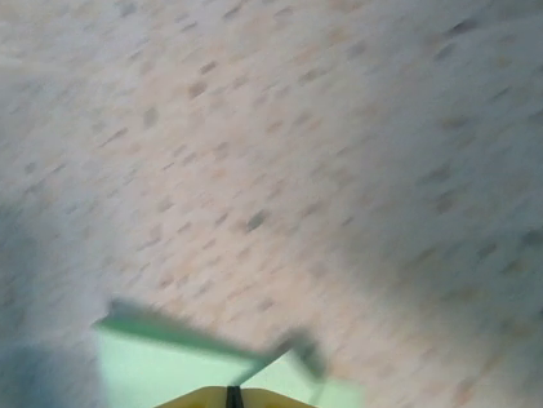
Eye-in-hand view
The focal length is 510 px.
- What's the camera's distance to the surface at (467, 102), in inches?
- 3.8 inches.
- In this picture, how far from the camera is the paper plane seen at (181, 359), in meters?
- 0.150 meters.
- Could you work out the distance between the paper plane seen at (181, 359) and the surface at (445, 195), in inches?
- 3.6 inches.
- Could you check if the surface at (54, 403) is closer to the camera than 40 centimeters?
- Yep.
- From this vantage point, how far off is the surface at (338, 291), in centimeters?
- 11.6 centimeters.
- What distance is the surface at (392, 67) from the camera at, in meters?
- 0.104 meters.
